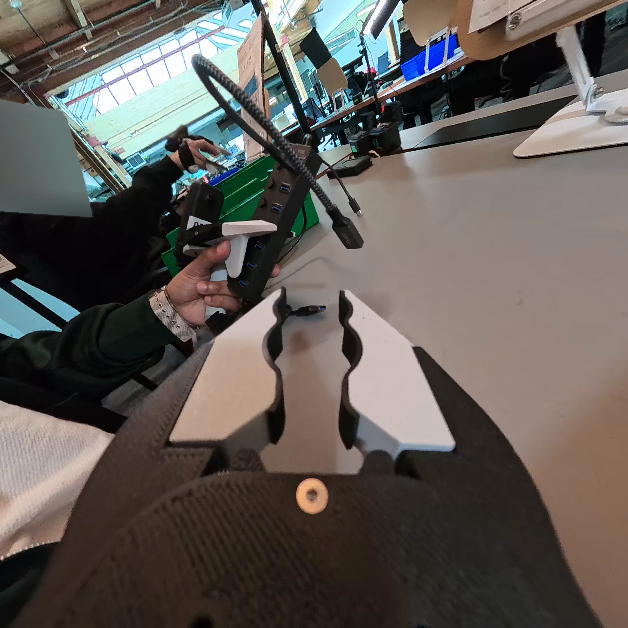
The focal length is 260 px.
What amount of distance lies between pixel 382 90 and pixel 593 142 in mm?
2445

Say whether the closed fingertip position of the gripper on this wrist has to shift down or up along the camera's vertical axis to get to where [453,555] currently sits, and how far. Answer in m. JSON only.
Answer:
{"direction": "down", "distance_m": 0.054}

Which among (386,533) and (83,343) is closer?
(386,533)

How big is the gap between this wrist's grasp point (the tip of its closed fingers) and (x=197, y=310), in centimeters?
24.5

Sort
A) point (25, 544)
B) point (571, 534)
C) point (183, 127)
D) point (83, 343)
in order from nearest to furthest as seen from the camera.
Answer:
1. point (571, 534)
2. point (25, 544)
3. point (83, 343)
4. point (183, 127)

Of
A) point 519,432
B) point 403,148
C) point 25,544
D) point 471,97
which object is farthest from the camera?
point 471,97

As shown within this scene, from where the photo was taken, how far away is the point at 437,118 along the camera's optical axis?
2246 mm

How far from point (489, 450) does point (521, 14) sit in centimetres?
41.0

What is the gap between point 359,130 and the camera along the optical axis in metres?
3.227

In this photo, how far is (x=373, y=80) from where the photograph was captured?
1.901 m

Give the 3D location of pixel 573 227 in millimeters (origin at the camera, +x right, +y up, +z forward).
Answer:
(220, 73, 223)

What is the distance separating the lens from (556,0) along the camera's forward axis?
0.769 ft

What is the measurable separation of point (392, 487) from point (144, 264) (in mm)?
1110

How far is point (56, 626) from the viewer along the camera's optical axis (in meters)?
0.037

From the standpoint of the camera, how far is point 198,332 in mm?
396

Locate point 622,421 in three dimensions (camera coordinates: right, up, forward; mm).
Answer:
(146, -51, 125)

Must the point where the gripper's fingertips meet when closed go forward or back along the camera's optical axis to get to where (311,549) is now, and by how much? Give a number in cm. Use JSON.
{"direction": "back", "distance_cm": 10.9}

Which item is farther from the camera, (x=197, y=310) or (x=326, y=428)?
(x=197, y=310)

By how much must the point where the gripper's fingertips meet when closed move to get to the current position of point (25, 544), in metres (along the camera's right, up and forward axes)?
(-0.201, -0.175, 0.031)

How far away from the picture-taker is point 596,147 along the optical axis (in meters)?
0.292

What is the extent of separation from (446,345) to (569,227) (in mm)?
159

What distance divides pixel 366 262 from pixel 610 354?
227 millimetres

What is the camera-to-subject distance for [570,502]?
113 mm

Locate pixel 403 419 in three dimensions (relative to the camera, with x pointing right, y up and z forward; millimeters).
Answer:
(23, -27, 68)

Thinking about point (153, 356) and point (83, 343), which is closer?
point (83, 343)

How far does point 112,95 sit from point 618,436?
753.9 centimetres

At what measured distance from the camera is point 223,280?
326 mm
